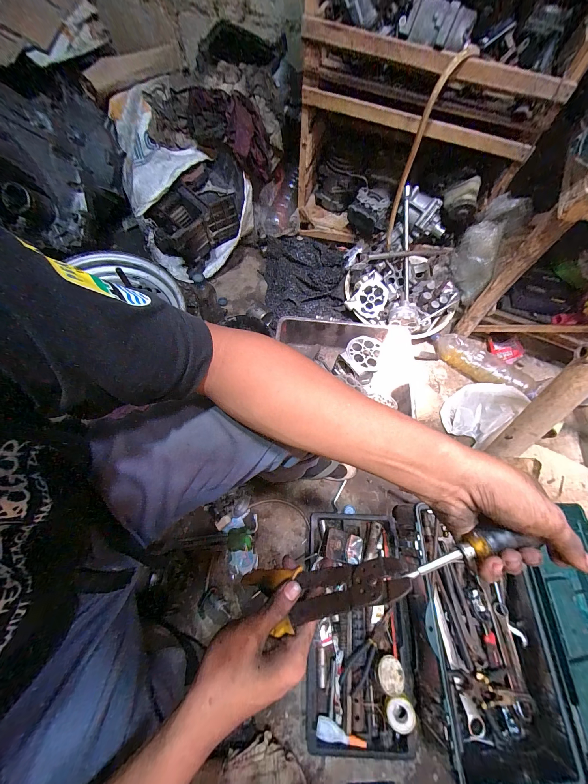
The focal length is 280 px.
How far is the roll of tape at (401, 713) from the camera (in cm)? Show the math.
Opposite edges: (402, 695), (402, 736)
Physical size ≈ 8.2 cm
Apparent size = 736 − 695 = 41 px
Depth = focal length × physical size ÷ apparent size = 280 × 8.2 ÷ 41 = 56.0 cm
